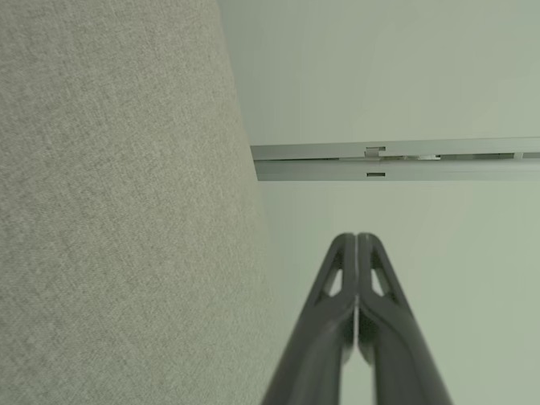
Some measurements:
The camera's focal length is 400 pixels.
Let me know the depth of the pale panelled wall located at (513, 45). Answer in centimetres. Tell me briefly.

The pale panelled wall located at (513, 45) lies at roughly 55.4cm from the camera.

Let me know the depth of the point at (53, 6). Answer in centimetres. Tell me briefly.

The point at (53, 6) lies at roughly 18.6cm from the camera.

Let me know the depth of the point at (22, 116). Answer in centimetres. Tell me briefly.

The point at (22, 116) lies at roughly 17.0cm from the camera.

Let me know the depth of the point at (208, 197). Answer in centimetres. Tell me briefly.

The point at (208, 197) lies at roughly 30.8cm from the camera.

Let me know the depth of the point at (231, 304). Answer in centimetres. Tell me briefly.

The point at (231, 304) lies at roughly 33.6cm from the camera.

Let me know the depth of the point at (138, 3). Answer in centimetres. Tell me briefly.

The point at (138, 3) lies at roughly 24.1cm from the camera.

